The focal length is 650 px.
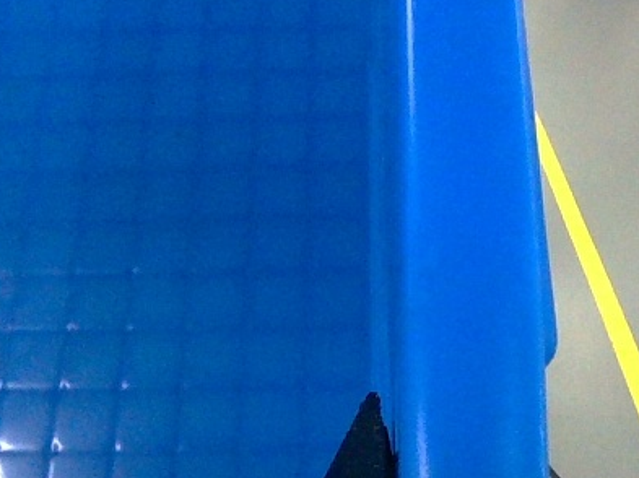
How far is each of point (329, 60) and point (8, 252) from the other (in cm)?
14.0

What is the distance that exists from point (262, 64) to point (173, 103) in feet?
0.125

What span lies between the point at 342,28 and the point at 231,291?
0.114 m

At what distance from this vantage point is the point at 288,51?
26.3 cm

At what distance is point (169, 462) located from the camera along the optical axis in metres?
0.218

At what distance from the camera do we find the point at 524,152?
7.5cm

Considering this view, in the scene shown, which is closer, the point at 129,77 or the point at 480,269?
the point at 480,269

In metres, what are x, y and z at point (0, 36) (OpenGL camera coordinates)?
(-0.126, 0.081, -0.274)

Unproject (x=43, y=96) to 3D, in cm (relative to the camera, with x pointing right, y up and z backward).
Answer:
(-10.7, 5.6, -26.6)

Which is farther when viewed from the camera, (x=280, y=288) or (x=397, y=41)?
(x=280, y=288)

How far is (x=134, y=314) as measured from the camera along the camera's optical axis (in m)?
0.236

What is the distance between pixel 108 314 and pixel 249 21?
12.7cm

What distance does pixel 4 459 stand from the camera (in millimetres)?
225

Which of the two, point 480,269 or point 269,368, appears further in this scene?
point 269,368

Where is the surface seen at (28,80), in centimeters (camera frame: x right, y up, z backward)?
(-11.4, 6.2, -26.8)

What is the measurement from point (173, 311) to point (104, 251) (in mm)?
35

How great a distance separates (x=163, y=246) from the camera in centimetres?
24.3

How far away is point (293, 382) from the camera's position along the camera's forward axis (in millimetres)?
222

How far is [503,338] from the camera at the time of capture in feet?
0.227

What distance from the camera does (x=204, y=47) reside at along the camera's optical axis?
0.266 meters
